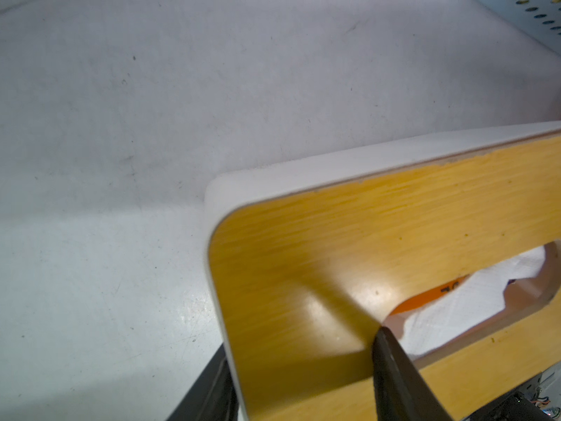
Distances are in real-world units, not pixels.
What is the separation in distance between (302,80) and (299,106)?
0.57 inches

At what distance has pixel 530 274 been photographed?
111 millimetres

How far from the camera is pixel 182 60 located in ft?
0.413

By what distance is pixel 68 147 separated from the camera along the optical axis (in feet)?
0.388

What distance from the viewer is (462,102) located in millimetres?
203

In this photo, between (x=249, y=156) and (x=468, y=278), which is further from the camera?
(x=249, y=156)

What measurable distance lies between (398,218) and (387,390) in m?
0.049

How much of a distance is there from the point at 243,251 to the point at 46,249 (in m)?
0.123

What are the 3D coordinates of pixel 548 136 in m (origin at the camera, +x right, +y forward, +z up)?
(0.101, 0.084, 0.026)

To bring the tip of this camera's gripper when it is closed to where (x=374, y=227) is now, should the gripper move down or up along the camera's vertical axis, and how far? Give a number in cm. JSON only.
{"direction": "up", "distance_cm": 4.6}

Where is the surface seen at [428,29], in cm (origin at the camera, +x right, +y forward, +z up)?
(11.2, 17.4, 12.8)

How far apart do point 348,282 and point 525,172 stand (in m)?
0.079

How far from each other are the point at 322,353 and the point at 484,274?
0.258ft

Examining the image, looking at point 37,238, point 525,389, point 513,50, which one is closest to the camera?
point 37,238

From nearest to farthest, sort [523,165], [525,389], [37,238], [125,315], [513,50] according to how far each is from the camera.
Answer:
[523,165] → [37,238] → [125,315] → [513,50] → [525,389]

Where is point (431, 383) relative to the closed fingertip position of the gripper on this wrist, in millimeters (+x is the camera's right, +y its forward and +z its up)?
(60, 3, -19)

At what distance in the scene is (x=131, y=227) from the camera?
0.135m

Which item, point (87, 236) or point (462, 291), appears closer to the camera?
point (462, 291)

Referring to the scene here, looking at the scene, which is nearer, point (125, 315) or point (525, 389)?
point (125, 315)

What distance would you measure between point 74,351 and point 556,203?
0.249 metres

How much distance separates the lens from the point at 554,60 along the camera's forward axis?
236mm

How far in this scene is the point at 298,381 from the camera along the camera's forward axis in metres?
0.079

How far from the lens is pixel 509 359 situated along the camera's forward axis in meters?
0.109

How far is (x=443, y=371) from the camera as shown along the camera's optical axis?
0.323ft

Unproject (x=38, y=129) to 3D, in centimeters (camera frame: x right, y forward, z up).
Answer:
(-11.0, 11.3, 3.5)

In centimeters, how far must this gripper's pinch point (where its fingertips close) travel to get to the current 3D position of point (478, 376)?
9.0

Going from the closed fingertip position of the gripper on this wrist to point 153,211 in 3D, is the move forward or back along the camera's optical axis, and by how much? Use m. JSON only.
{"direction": "forward", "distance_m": 0.042}
